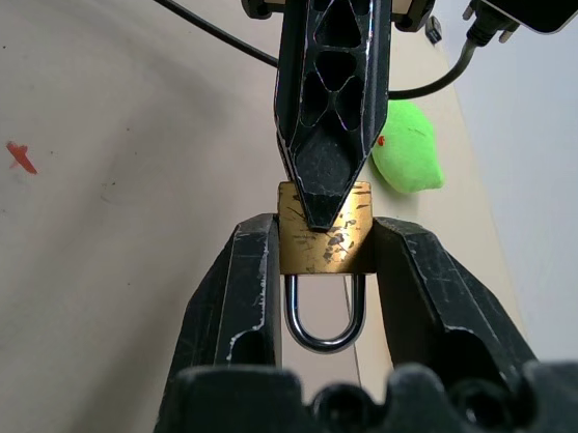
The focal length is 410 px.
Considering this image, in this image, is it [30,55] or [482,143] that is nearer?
[30,55]

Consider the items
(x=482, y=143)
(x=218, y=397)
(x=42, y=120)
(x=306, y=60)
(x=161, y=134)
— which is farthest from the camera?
(x=482, y=143)

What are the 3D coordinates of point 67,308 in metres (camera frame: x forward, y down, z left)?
(0.158, 0.035, 0.084)

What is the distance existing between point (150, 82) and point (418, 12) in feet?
0.456

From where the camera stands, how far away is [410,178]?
34.1 cm

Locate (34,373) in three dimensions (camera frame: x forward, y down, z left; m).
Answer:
(0.145, 0.055, 0.089)

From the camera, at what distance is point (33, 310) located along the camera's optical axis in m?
0.150

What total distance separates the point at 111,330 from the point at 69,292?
23 millimetres

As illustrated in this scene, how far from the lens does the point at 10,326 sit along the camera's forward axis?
14.5 cm

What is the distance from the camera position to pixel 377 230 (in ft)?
0.352

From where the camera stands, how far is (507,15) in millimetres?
131

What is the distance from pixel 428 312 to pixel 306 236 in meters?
0.045

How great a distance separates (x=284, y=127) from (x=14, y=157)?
0.120 metres

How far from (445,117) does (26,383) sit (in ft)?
1.766

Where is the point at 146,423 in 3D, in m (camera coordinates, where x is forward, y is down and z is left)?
(0.166, 0.083, 0.057)

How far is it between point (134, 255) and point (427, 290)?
145 mm

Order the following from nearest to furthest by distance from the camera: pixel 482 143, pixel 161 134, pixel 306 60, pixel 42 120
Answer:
pixel 306 60, pixel 42 120, pixel 161 134, pixel 482 143

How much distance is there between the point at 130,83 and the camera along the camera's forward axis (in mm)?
205

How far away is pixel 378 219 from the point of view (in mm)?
112

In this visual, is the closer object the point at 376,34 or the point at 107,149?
the point at 376,34

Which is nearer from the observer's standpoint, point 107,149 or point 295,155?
point 295,155

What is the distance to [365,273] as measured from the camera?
106 millimetres

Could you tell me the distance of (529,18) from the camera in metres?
0.129
